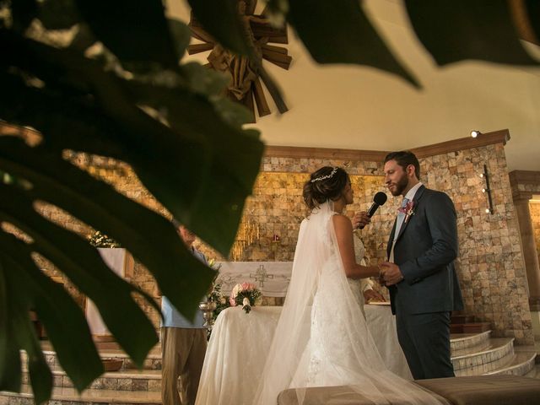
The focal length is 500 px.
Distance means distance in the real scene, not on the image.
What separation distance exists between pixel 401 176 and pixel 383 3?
19.8ft

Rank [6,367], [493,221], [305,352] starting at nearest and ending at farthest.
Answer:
[6,367] < [305,352] < [493,221]

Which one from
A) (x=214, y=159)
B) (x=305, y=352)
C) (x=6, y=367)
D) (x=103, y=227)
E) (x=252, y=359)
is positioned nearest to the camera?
(x=214, y=159)

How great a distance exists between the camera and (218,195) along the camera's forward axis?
218 millimetres

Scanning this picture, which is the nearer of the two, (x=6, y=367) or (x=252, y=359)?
(x=6, y=367)

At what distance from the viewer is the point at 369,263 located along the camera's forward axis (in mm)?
10523

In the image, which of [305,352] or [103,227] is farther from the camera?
[305,352]

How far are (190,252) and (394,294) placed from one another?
3089 millimetres

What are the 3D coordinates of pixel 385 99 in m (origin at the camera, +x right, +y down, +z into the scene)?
(2.29, -2.04, 9.91)

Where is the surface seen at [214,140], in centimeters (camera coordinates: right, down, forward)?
(-2, -3, 21)

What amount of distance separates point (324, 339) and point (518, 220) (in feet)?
35.5

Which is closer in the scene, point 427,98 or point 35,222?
point 35,222

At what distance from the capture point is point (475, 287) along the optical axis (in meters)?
9.45

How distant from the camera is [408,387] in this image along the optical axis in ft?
7.36

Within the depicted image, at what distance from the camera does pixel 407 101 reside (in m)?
9.86

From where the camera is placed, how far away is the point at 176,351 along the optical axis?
13.0ft

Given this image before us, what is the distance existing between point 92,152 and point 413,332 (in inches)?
114

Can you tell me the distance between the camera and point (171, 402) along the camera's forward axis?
3.81m

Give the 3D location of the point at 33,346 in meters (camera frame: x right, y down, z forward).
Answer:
(-0.17, 0.11, 0.37)

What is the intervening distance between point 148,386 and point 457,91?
23.7ft

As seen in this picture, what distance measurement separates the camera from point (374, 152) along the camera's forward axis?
10711 mm

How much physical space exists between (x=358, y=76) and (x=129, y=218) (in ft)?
33.6

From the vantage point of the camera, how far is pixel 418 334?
2850mm
